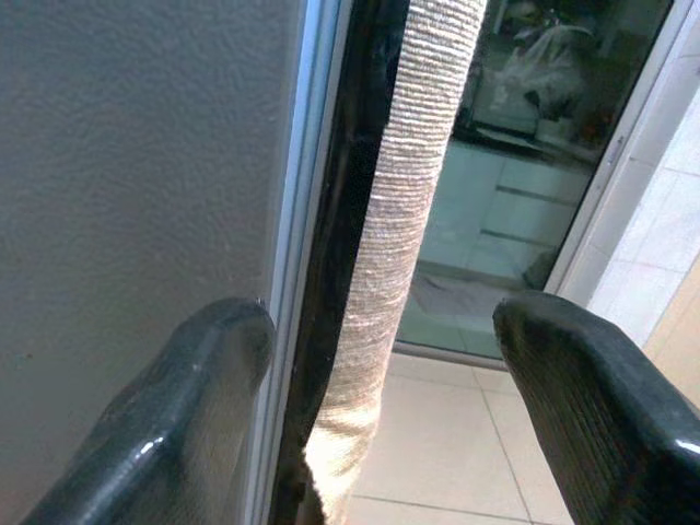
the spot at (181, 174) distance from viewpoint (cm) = 11
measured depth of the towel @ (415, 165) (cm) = 10
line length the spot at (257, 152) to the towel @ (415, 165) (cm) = 4
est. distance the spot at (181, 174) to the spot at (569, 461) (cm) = 10
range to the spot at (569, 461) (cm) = 7
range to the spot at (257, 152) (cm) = 11
